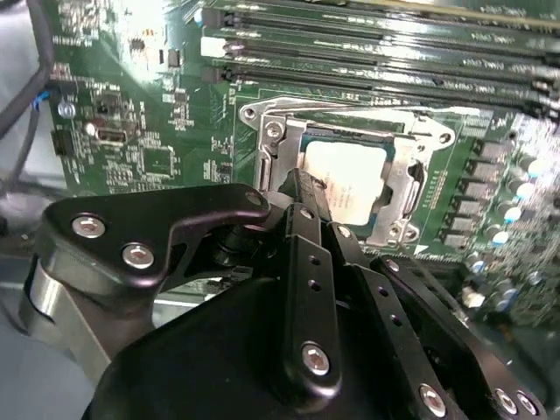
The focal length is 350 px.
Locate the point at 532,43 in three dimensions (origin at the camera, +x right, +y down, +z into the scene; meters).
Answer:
(0.107, -0.069, 0.144)

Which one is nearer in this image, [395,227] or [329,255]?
[329,255]

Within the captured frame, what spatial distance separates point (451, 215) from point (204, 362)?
167 mm

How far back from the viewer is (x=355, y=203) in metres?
0.178

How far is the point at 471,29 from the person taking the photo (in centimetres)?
14.3

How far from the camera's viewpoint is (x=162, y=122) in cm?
16.9

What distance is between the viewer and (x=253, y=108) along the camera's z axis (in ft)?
0.532

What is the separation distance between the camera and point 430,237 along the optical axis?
0.644 feet

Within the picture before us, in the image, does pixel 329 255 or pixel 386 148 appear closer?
pixel 329 255

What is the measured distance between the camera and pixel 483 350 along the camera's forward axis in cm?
9.2

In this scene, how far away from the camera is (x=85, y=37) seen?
151 millimetres

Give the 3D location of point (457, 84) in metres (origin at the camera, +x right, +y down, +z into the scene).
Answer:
(0.080, -0.055, 0.153)

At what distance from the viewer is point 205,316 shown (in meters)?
0.070

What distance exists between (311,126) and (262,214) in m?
0.068

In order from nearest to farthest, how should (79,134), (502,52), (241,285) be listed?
(241,285) → (502,52) → (79,134)

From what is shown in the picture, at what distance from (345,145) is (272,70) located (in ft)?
0.156

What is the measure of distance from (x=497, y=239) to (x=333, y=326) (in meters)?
0.156

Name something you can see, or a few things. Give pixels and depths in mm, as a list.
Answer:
- cpu (350, 175): 171 mm
- motherboard socket (267, 131): 164 mm
